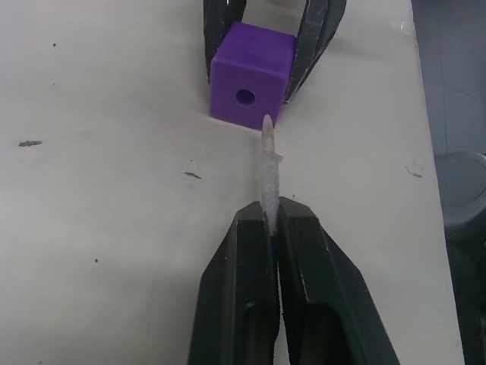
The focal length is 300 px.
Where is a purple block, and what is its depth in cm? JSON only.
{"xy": [252, 61], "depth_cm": 11.0}
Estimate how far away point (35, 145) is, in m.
0.110
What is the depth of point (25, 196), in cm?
9.9
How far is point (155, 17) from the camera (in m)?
0.158
